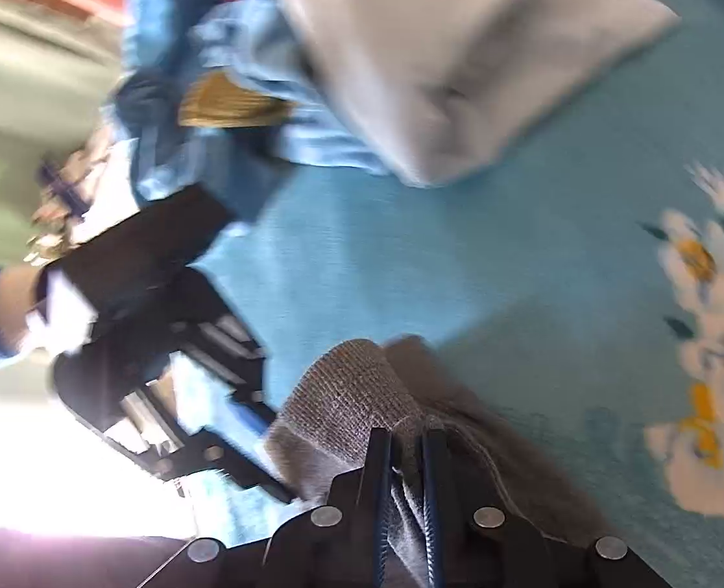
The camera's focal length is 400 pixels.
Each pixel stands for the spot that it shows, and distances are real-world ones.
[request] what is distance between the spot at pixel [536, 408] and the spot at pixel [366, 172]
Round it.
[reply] About 22 cm
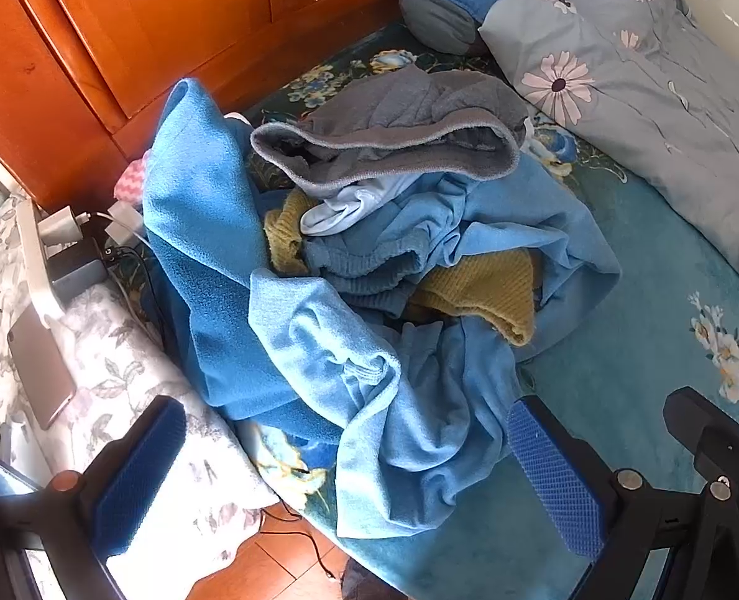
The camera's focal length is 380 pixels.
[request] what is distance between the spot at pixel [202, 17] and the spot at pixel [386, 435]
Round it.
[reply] About 51 cm
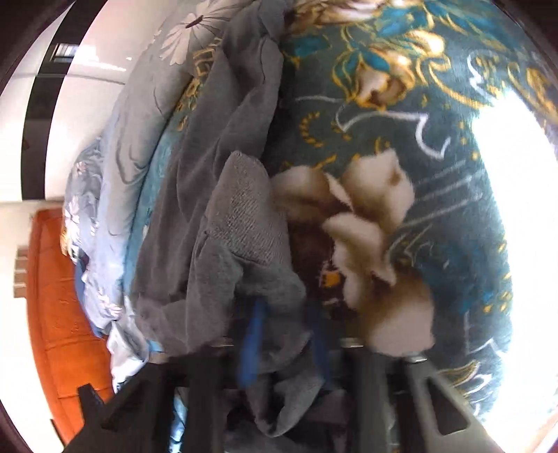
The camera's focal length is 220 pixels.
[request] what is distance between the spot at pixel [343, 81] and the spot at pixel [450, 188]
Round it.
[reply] About 11 cm
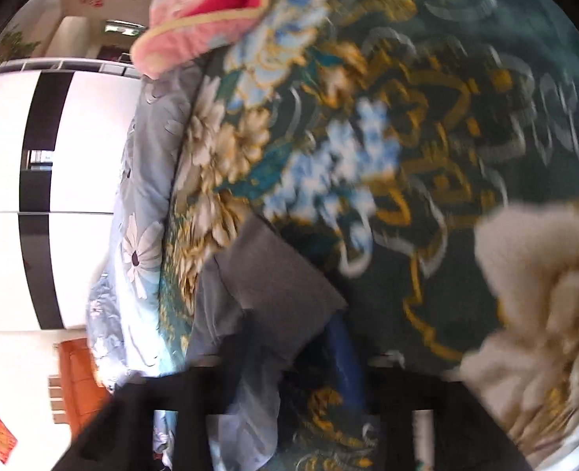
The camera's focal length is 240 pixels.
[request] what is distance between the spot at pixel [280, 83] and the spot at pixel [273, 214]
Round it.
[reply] About 13 cm
